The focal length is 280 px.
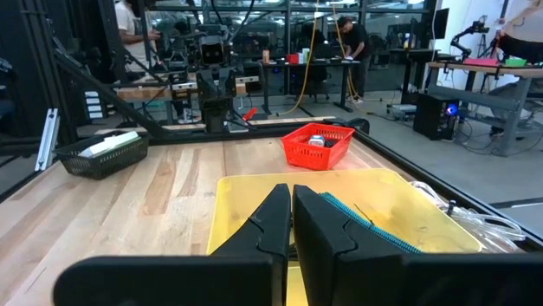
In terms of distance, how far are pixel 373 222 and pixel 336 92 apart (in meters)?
4.452

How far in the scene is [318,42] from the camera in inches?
165.18

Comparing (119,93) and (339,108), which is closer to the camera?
(119,93)

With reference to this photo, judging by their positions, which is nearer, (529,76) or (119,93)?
(119,93)

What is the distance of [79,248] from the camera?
1.195 feet

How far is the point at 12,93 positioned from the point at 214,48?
2.963 meters

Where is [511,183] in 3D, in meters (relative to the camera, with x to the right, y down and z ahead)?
(1.927, 0.244, 2.259)

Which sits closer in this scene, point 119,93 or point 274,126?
point 274,126

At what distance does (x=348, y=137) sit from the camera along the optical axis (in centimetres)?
60.4

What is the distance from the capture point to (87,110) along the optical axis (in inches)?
63.77

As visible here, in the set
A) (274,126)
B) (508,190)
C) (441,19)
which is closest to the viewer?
(274,126)

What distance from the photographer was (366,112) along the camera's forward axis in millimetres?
4202

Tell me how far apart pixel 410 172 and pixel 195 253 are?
0.421m

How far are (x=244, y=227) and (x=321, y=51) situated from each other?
4417 millimetres

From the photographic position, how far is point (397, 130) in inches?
136.27

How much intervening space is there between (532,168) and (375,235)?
3.326m

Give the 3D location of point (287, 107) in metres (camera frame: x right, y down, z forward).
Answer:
(0.250, -0.689, 4.315)

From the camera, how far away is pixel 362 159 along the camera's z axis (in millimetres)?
618

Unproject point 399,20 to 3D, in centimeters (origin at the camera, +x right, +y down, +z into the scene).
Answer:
(197.3, -203.8, 430.2)

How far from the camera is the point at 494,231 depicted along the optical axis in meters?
0.361

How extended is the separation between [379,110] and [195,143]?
4.075m

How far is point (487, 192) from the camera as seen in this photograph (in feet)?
7.041

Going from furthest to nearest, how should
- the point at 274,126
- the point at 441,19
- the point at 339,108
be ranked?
1. the point at 339,108
2. the point at 441,19
3. the point at 274,126
